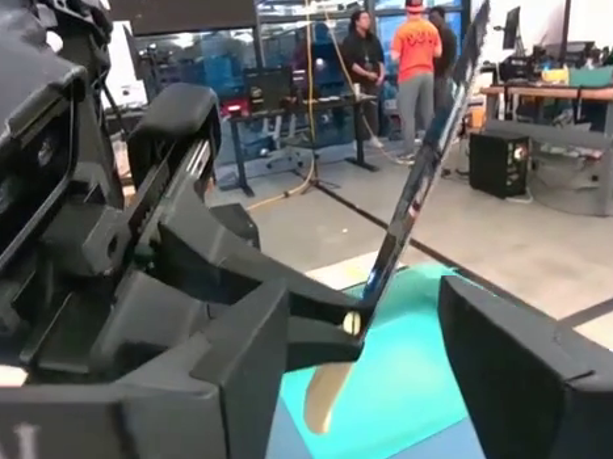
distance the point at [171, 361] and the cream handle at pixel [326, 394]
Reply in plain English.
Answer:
In the real scene, the point at [171, 361] and the cream handle at pixel [326, 394] are separated by 13.3 centimetres, point to point.
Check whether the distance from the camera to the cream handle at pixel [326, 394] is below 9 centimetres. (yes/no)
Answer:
No.
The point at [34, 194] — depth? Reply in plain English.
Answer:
Seen from the camera, the point at [34, 194] lies at a depth of 12.2 centimetres.
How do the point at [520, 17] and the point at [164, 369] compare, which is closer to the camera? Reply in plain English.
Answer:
Weighing the point at [520, 17] against the point at [164, 369] for camera distance, the nearer is the point at [164, 369].
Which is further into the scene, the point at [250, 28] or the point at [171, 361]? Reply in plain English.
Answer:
Of the point at [250, 28] and the point at [171, 361], the more distant from the viewpoint is the point at [250, 28].
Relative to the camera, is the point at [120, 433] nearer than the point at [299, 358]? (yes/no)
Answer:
Yes.
